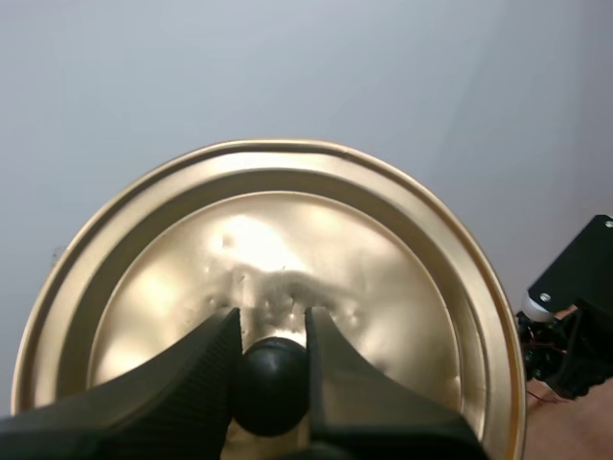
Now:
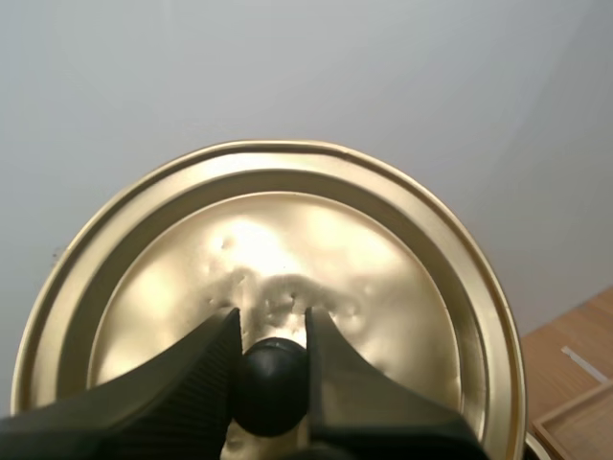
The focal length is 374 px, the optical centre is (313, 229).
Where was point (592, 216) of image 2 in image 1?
[509, 213]
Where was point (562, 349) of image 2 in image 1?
hidden
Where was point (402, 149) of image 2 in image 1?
hidden
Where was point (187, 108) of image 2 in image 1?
[71, 112]
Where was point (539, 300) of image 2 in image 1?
hidden
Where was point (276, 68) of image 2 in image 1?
[175, 68]
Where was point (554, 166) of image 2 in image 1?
[469, 166]
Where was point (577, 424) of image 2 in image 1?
hidden
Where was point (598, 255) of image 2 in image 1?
[518, 251]
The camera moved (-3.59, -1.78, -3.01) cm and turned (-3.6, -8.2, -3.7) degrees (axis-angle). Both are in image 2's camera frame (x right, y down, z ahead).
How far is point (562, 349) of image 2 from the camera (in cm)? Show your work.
In image 1: hidden, so can't triangulate
Depth ≈ 61.1 cm
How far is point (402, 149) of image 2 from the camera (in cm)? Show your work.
In image 1: hidden, so can't triangulate
Depth ≈ 49.6 cm
